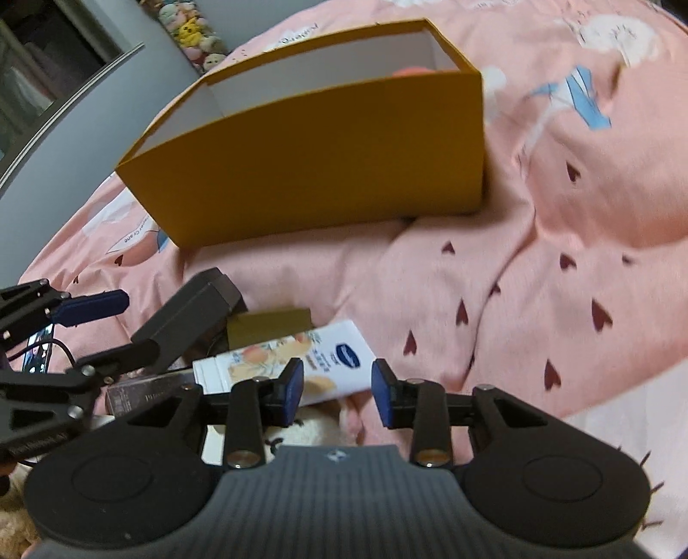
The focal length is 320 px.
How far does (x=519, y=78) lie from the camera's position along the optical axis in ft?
0.676

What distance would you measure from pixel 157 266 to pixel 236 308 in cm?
16.1

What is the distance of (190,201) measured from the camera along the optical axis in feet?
0.824

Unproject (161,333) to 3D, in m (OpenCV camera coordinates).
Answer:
(-0.117, 0.032, 0.183)

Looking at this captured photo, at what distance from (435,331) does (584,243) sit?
0.116 meters

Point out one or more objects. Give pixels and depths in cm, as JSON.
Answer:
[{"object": "dark purple carton", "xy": [145, 389], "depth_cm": 17.1}, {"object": "white tube", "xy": [331, 362], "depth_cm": 16.7}]

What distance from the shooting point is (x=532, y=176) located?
0.196 meters

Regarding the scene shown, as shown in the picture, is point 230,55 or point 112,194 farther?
point 230,55

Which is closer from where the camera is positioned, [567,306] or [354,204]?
[567,306]

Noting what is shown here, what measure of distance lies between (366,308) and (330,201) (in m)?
0.088

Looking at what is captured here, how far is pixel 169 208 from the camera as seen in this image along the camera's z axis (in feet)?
0.849

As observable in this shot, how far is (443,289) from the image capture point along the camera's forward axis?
0.603 ft

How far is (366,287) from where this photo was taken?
21.9 cm

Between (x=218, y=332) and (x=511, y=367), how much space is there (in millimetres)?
184

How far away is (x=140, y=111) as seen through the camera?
1430mm

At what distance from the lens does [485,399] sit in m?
0.079

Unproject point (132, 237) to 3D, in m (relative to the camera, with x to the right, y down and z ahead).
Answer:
(-0.273, -0.062, 0.353)

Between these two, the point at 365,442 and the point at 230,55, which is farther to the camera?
the point at 230,55
